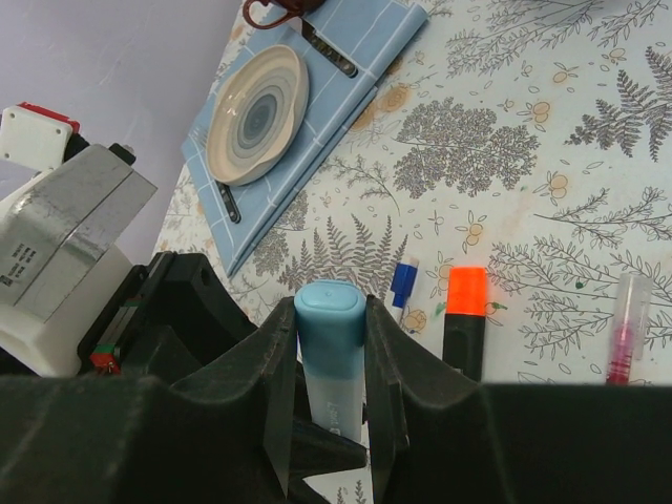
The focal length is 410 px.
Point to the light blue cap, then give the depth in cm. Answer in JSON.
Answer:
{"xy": [331, 305], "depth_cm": 13.0}

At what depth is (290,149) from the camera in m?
0.473

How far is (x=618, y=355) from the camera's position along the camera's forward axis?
0.702 feet

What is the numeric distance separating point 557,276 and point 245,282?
12.85 inches

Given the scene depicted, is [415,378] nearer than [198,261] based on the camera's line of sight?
Yes

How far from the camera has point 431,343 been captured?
0.975 ft

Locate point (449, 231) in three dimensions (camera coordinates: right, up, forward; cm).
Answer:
(8.6, 1.9, 31.1)

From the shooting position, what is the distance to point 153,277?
0.170 meters

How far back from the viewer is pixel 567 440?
0.031 meters

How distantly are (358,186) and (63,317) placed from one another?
294 millimetres

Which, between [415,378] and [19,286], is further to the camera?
[19,286]

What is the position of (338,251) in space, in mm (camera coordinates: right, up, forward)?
(2, 5, 385)

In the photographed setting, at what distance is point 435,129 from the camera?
0.346m

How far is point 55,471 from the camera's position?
0.030m

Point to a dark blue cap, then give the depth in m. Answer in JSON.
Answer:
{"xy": [404, 281], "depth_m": 0.313}

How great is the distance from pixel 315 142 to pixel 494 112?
17.6 centimetres

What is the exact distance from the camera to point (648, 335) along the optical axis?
0.704 feet

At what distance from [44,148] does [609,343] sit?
0.275m

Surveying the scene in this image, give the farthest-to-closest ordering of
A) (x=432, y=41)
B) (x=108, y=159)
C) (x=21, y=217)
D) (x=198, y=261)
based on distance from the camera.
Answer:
(x=432, y=41) > (x=198, y=261) > (x=108, y=159) > (x=21, y=217)
